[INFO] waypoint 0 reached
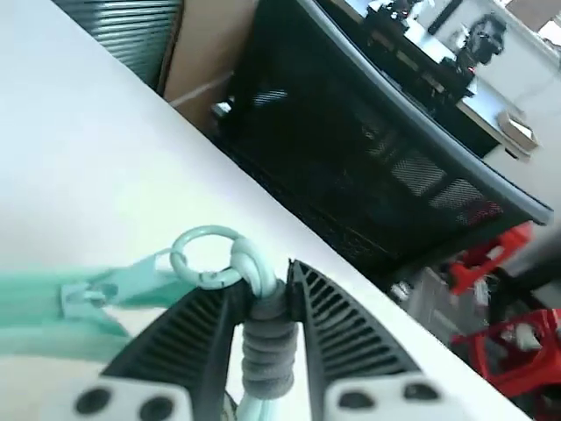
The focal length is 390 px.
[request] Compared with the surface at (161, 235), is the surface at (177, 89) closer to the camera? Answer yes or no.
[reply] no
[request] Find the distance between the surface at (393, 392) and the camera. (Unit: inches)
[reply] 3.0 inches
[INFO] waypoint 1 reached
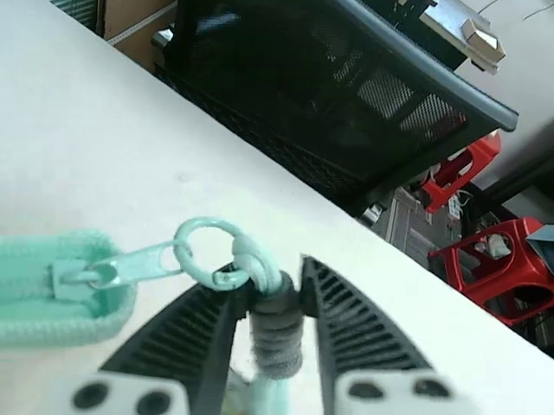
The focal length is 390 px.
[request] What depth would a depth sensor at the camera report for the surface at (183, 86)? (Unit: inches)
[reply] 24.5 inches
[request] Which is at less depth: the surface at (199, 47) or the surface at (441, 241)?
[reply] the surface at (199, 47)
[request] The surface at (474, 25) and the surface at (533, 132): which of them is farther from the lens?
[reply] the surface at (533, 132)
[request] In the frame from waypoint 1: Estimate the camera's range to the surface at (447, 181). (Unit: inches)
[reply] 79.3 inches
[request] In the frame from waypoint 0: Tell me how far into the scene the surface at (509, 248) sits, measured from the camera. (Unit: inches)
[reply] 69.9 inches
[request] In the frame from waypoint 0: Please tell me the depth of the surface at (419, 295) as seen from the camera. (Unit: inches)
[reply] 70.4 inches
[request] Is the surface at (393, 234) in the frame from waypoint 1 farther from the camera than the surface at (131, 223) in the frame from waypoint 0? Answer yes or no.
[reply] yes
